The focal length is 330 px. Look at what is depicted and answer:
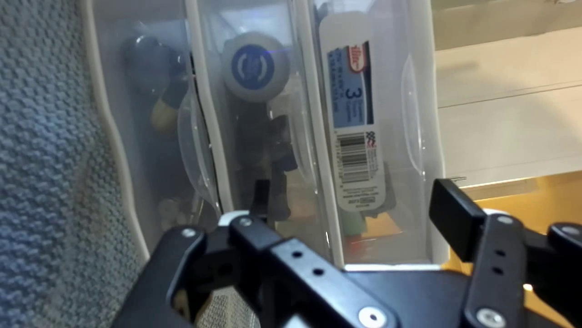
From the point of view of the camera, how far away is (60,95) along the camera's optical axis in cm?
14.2

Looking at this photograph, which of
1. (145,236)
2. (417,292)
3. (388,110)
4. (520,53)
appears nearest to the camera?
(417,292)

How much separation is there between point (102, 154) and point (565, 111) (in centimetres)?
197.6

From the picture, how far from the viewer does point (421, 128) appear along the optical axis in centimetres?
16.6

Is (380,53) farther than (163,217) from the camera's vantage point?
No

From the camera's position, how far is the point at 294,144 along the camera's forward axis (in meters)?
0.17

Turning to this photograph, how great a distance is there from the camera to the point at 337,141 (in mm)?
171

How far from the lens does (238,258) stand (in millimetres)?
115

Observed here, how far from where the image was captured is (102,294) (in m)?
0.15

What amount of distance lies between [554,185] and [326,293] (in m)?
2.75

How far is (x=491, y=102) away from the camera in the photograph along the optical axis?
1.62m

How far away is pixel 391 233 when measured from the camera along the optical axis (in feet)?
0.60

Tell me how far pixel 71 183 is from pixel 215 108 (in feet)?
0.23

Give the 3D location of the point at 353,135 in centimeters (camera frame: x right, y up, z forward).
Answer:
(3.1, 1.5, 17.0)

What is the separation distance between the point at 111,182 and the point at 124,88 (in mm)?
52

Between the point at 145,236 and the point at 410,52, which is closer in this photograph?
the point at 410,52

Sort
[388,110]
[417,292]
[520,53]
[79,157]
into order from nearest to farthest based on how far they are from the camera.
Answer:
1. [417,292]
2. [79,157]
3. [388,110]
4. [520,53]

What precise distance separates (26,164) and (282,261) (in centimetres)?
10.0

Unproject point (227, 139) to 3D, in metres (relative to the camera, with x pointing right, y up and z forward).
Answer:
(-0.035, 0.013, 0.174)

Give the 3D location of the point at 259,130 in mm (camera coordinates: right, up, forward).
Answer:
(-18, 18, 173)

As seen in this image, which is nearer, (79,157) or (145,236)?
(79,157)

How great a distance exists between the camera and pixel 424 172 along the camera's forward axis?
17.1 cm

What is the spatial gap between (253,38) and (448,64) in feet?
5.80
